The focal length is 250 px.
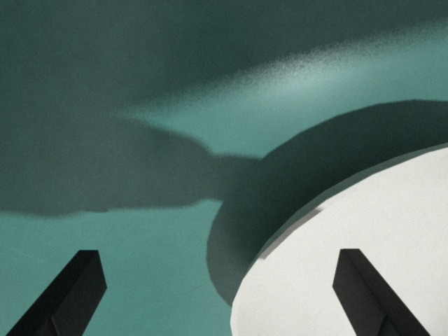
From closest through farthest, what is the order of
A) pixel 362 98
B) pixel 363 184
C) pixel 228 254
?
pixel 363 184 < pixel 362 98 < pixel 228 254

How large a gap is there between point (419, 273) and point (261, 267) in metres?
0.122

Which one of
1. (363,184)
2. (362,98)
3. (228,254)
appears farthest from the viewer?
(228,254)

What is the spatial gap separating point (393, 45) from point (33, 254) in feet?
0.697

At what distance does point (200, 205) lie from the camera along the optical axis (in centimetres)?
13.5

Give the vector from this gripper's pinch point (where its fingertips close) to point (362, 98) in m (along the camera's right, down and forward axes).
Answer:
(0.063, -0.068, 0.019)

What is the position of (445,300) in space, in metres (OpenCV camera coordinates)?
(0.154, 0.092, 0.171)

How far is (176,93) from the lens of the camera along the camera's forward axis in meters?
0.104

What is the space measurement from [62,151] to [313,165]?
121 millimetres

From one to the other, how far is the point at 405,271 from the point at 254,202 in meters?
0.122

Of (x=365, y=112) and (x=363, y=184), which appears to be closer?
(x=363, y=184)

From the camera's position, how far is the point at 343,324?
183 millimetres

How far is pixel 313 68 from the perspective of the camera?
10.1 cm

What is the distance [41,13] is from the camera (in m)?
0.087

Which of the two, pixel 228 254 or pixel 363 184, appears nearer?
pixel 363 184

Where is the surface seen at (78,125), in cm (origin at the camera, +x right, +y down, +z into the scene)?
(-6.4, -1.9, 10.8)

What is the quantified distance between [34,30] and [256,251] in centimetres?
15.1

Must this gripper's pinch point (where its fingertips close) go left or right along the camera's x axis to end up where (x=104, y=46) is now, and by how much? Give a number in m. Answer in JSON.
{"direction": "left", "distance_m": 0.044}

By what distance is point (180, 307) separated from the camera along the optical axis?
0.181 metres

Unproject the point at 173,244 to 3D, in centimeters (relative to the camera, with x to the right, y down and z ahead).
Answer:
(-3.0, 4.6, 14.8)

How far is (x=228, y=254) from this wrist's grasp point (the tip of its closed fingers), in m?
0.068

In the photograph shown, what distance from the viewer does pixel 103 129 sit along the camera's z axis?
110 mm

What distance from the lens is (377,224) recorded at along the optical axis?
5.64 inches

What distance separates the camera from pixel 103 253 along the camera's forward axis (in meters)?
0.149

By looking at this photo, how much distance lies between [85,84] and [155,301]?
0.151 m
